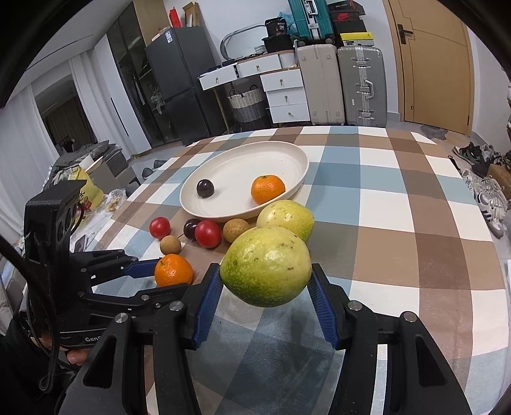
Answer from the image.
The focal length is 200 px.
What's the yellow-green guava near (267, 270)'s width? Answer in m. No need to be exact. approx. 0.04 m
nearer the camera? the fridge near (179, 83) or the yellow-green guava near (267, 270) the yellow-green guava
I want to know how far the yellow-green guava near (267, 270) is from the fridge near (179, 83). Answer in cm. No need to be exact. approx. 257 cm
